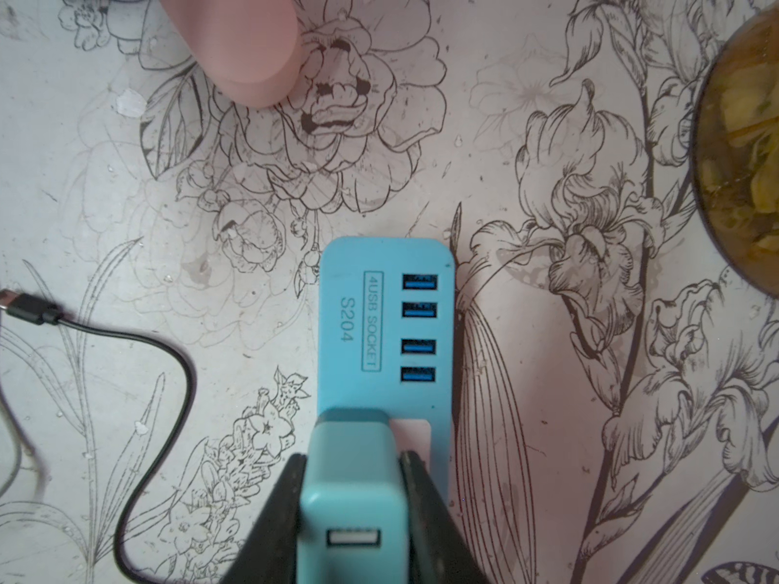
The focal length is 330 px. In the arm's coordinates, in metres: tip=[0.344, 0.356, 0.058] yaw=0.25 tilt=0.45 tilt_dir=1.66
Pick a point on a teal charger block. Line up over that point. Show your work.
Teal charger block: pixel (351, 504)
Spot straight below the gripper: (354, 473)
Gap right in the picture ≈ -0.002 m
Gap up in the picture ≈ 0.007 m, after correcting for the viewing angle (in raw pixels, the point is below the landing spot)
Picture right, in the arm's axes = (cos(yaw), sin(yaw)) = (cos(0.25), sin(0.25)) = (0.969, 0.247)
Picture up, in the arm's axes = (-sin(yaw), cos(yaw)) = (-0.247, 0.969)
Move = gap right × picture right + gap up × picture up = -0.002 × (0.969, 0.247) + 0.007 × (-0.247, 0.969) = (-0.004, 0.006) m
Goal = tip + move = (0.344, 0.356) + (-0.004, 0.006) = (0.340, 0.362) m
Length of the move = √((-0.004)² + 0.006²) = 0.007 m
Lined up to begin with (within 0.02 m)? 0.007 < 0.02, so yes
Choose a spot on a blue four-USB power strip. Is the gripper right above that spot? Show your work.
Blue four-USB power strip: pixel (347, 329)
Spot straight below the gripper: (354, 473)
Gap right in the picture ≈ -0.001 m
Gap up in the picture ≈ 0.036 m
Picture right, in the arm's axes = (cos(yaw), sin(yaw)) = (cos(0.25), sin(0.25)) = (0.969, 0.247)
Picture up, in the arm's axes = (-sin(yaw), cos(yaw)) = (-0.247, 0.969)
Move = gap right × picture right + gap up × picture up = -0.001 × (0.969, 0.247) + 0.036 × (-0.247, 0.969) = (-0.010, 0.035) m
Goal = tip + move = (0.344, 0.356) + (-0.010, 0.035) = (0.334, 0.391) m
Length of the move = √((-0.010)² + 0.035²) = 0.036 m
Lined up (within 0.02 m)? 0.036 ≥ 0.02, so no
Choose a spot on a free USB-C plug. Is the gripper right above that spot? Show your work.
Free USB-C plug: pixel (19, 303)
Spot straight below the gripper: (354, 473)
Gap right in the picture ≈ -0.133 m
Gap up in the picture ≈ 0.042 m
Picture right, in the arm's axes = (cos(yaw), sin(yaw)) = (cos(0.25), sin(0.25)) = (0.969, 0.247)
Picture up, in the arm's axes = (-sin(yaw), cos(yaw)) = (-0.247, 0.969)
Move = gap right × picture right + gap up × picture up = -0.133 × (0.969, 0.247) + 0.042 × (-0.247, 0.969) = (-0.139, 0.008) m
Goal = tip + move = (0.344, 0.356) + (-0.139, 0.008) = (0.205, 0.364) m
Length of the move = √((-0.139)² + 0.008²) = 0.139 m
Lined up (within 0.02 m)? 0.139 ≥ 0.02, so no
